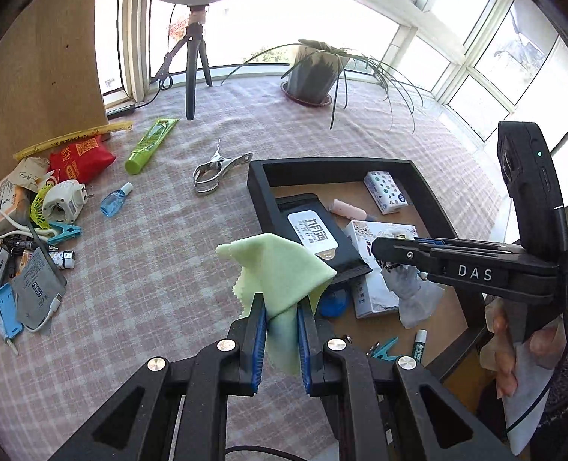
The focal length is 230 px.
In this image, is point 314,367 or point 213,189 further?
point 213,189

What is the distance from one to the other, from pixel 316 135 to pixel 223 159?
20.7 centimetres

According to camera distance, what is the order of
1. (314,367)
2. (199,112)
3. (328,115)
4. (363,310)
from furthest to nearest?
(328,115), (199,112), (363,310), (314,367)

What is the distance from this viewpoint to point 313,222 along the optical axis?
0.28m

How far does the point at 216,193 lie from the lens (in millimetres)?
301

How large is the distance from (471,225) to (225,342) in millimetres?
623

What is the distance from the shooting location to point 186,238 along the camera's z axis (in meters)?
0.26

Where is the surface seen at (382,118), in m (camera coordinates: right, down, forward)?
(0.287, -0.329, 0.571)

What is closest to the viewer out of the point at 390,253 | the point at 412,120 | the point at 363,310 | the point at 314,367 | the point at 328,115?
the point at 314,367

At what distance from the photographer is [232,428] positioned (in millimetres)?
166

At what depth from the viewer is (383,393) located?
0.06 metres

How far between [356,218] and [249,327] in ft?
0.87

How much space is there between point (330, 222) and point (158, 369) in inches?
10.12

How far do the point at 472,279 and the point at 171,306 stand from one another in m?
0.26

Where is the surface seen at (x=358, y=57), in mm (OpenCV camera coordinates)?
(166, -387, 388)

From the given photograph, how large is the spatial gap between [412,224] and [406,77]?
0.99m

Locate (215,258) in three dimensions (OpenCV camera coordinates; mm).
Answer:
(-78, 32, 256)

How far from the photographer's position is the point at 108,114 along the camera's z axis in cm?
32.3

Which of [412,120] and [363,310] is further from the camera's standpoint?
[412,120]

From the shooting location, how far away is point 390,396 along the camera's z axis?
55 mm

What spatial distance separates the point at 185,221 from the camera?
269 millimetres

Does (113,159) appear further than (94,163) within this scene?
Yes

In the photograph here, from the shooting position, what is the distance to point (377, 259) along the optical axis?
180 mm
